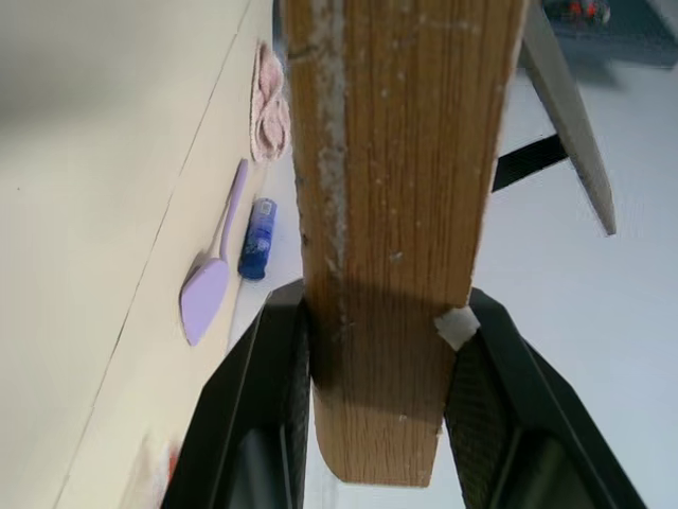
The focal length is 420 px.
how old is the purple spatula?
Can't tell from the photo
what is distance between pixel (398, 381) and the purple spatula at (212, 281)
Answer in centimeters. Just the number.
37.1
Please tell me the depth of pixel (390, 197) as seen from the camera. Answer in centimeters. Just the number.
6.2
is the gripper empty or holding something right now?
Holding a piece of wood
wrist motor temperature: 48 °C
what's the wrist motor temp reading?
The wrist motor temperature reads 48 °C.
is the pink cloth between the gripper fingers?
No, it's off to the side
